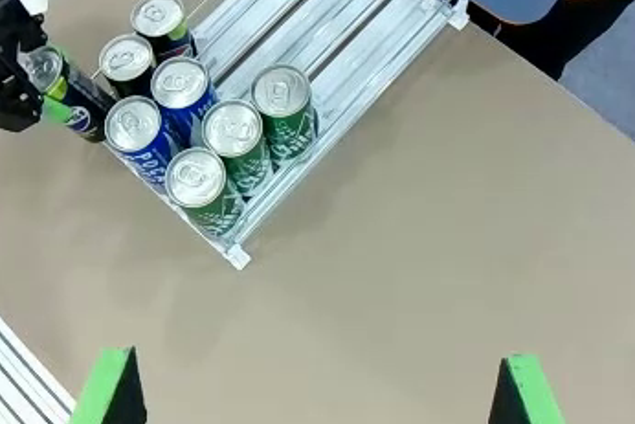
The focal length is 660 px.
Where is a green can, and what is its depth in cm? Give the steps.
Pixel: (200, 186)
Edges: (184, 210), (224, 173)
Size in the image = sqrt((224 - 184)**2 + (210 - 173)**2) = 54 px
True size ~ 4.6 cm
Distance = focal length * true size / size in the image = 660 * 4.6 / 54 = 56.2 cm
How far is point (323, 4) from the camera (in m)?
0.738
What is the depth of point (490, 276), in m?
0.637
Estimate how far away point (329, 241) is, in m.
0.660
